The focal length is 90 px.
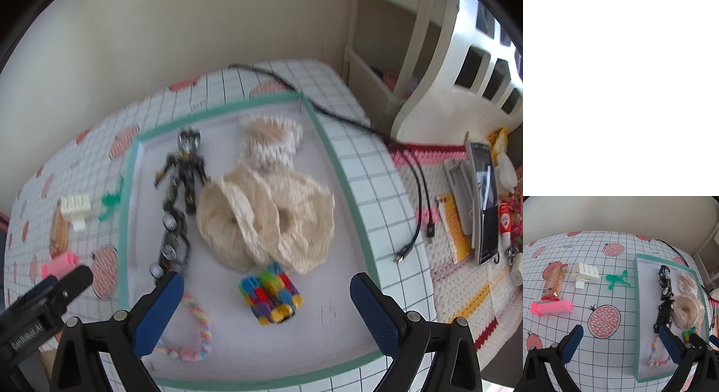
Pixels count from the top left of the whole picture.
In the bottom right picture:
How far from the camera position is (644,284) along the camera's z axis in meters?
0.218

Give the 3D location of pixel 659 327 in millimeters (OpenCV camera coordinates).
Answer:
(76, 65, 163)

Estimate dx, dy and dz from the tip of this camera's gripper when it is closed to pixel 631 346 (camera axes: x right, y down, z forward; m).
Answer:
(0.021, 0.060, 0.032)

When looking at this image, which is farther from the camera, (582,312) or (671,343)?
(582,312)

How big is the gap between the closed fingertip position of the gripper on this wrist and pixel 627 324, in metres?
0.055

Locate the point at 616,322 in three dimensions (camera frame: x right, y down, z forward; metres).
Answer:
(-0.010, 0.056, 0.177)

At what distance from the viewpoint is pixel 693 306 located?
16.6 centimetres

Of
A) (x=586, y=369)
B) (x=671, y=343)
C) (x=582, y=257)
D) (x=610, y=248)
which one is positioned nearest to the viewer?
(x=671, y=343)

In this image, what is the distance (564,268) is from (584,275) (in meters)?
0.089

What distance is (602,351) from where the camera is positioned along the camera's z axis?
14.9cm

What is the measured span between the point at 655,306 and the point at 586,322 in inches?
6.01

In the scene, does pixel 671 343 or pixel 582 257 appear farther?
pixel 582 257

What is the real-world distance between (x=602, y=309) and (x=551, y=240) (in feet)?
1.262

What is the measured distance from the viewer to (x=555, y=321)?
0.158 meters

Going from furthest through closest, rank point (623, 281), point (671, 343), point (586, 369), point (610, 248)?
point (610, 248)
point (623, 281)
point (586, 369)
point (671, 343)

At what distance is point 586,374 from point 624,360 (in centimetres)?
8.6

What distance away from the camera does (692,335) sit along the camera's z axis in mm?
115

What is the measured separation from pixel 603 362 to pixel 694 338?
17.2 cm

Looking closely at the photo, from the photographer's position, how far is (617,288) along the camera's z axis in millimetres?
208

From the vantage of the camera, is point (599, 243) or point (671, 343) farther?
point (599, 243)

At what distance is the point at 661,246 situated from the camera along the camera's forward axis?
315mm

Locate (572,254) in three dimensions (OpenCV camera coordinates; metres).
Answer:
(-0.149, -0.123, 0.239)

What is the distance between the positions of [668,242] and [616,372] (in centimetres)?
56.5

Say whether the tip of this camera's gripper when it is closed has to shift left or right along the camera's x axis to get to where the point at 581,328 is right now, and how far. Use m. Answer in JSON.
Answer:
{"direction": "left", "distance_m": 0.045}

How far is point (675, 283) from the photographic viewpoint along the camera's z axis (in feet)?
0.767

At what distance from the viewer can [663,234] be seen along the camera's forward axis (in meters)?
0.356

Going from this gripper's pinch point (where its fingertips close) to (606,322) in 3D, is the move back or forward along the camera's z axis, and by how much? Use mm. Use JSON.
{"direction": "forward", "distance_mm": 46}
